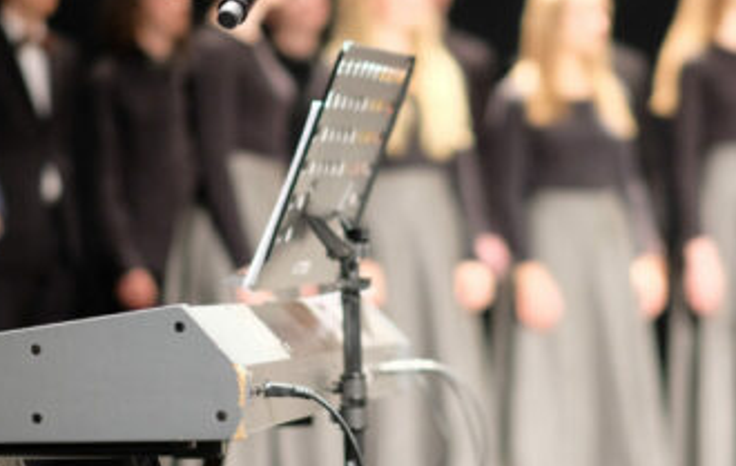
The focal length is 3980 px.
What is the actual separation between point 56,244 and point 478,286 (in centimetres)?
179

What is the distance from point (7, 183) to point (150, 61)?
0.58 metres

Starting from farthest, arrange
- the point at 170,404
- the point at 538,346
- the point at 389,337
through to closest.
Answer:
the point at 538,346
the point at 389,337
the point at 170,404

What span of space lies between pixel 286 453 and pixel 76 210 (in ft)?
9.85

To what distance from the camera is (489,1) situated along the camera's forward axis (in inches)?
546

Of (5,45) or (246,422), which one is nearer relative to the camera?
(246,422)

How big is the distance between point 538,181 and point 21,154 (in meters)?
1.68

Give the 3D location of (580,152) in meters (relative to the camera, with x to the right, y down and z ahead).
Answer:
(0.61, -0.23, 11.36)

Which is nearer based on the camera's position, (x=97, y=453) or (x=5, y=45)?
(x=97, y=453)

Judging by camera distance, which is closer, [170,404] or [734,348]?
[170,404]

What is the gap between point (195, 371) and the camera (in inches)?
215

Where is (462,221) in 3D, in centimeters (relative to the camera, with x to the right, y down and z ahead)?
(26, -3, 1112)

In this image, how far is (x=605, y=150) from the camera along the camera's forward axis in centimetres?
1140

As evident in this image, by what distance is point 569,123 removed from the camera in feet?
37.3

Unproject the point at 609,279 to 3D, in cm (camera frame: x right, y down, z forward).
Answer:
(69, 13, 1137)

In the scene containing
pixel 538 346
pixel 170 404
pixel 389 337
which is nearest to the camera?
pixel 170 404

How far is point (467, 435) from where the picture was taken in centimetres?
1094

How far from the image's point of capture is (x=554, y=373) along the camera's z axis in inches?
446

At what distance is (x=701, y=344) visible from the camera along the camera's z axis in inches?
454

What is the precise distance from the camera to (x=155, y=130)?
39.8 feet

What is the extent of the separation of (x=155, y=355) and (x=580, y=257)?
5.98 meters

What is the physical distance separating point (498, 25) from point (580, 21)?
2.54 meters

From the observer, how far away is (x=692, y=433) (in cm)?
1152
